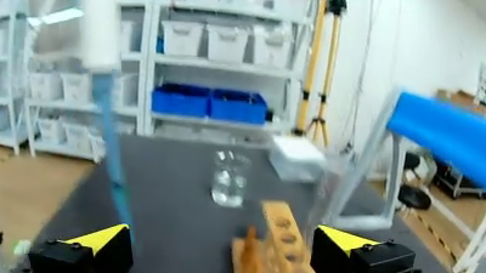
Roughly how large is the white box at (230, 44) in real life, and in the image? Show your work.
Physical span ≈ 24.8 cm
Edge pixels: (209, 42), (245, 46)
Apparent span = √((245 − 209)² + (46 − 42)²) = 36 px
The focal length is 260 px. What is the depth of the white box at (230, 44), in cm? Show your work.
Depth = focal length × physical span / apparent span = 260 × 24.8 / 36 = 179.1 cm
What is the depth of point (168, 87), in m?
2.196
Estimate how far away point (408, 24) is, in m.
2.174
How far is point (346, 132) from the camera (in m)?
2.541
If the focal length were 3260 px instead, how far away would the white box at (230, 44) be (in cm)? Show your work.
Depth = focal length × physical span / apparent span = 3260 × 24.8 / 36 = 2245.8 cm
